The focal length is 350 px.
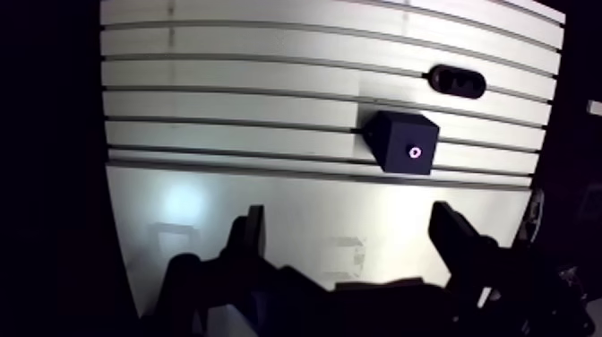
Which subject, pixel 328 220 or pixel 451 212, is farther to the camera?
pixel 328 220

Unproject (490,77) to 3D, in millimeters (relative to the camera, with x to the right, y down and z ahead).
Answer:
(335, -156, 482)

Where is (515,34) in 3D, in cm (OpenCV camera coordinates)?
(38.5, -23.3, 45.5)

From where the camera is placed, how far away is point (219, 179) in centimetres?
54.0

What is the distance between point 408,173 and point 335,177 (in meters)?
0.124

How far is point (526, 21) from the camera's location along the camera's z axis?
1.443 feet

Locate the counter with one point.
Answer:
(224, 125)

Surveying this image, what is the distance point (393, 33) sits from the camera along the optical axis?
0.460 meters

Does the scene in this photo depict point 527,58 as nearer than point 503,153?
Yes

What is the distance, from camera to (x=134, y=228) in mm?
576

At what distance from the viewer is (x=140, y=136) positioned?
1.708 feet

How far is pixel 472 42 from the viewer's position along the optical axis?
46.1 cm

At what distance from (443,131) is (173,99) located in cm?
43.3

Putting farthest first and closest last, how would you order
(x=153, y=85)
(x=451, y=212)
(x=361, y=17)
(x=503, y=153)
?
(x=503, y=153) > (x=153, y=85) > (x=361, y=17) > (x=451, y=212)

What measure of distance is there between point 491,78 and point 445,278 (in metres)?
0.410

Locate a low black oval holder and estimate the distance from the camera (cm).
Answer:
[434,81], 47.6 cm

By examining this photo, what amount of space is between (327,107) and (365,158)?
105mm

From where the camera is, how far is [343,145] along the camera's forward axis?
530 millimetres

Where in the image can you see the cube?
(390,144)

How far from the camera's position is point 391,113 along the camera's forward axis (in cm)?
48.9
